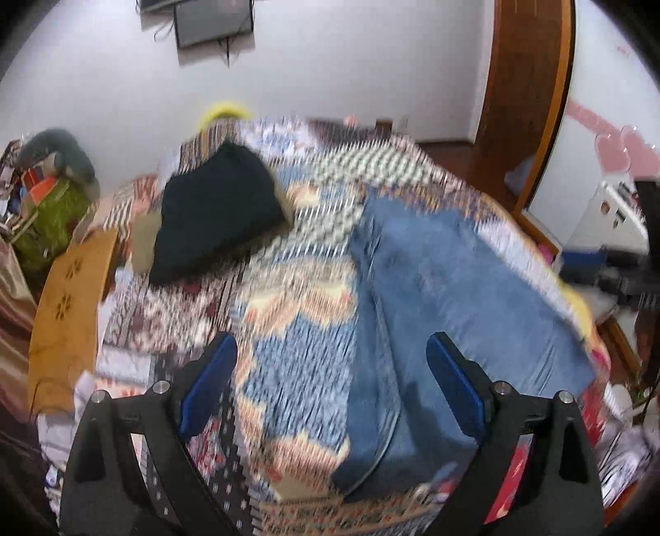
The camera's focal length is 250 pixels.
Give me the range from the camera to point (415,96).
154.0cm
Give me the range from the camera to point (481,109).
171.5cm
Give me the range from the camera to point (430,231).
27.7cm
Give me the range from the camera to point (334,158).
55.0cm
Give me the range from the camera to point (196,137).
59.5cm
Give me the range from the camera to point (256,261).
38.0cm
